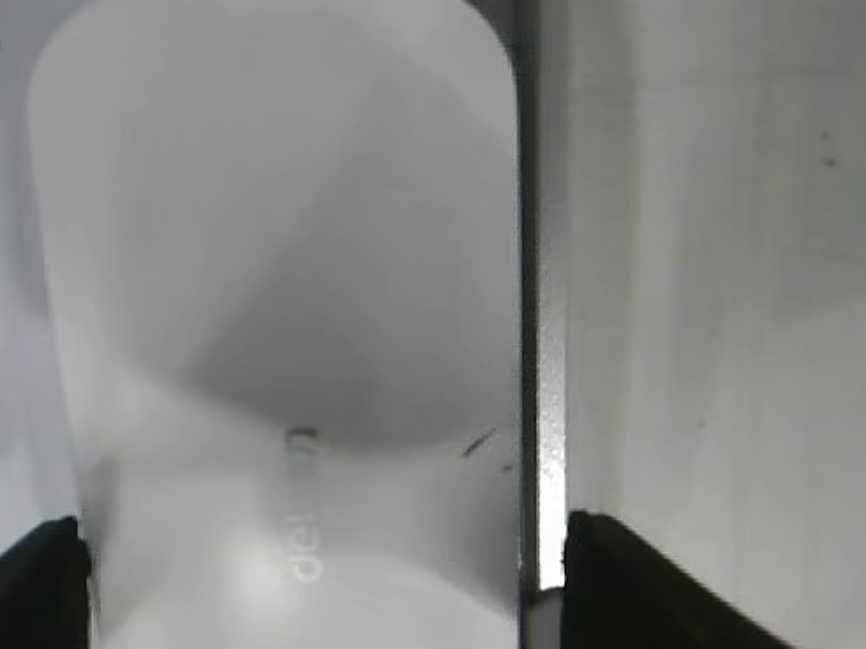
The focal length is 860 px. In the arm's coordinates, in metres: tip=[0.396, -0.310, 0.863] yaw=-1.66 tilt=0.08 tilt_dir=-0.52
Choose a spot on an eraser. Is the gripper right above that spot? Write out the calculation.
Eraser: at (283, 404)
Spot straight below the gripper: (321, 572)
Gap right in the picture ≈ -0.005 m
Gap up in the picture ≈ 0.026 m
Picture right, in the arm's axes = (cos(yaw), sin(yaw)) = (cos(-1.66), sin(-1.66)) = (-0.089, -0.996)
Picture up, in the arm's axes = (-sin(yaw), cos(yaw)) = (0.996, -0.089)
Move = gap right × picture right + gap up × picture up = -0.005 × (-0.089, -0.996) + 0.026 × (0.996, -0.089) = (0.026, 0.003) m
Goal = tip + move = (0.396, -0.310) + (0.026, 0.003) = (0.422, -0.307) m
Distance to move = √(0.026² + 0.003²) = 0.026 m
Lined up (within 0.02 m)? 0.026 ≥ 0.02, so no
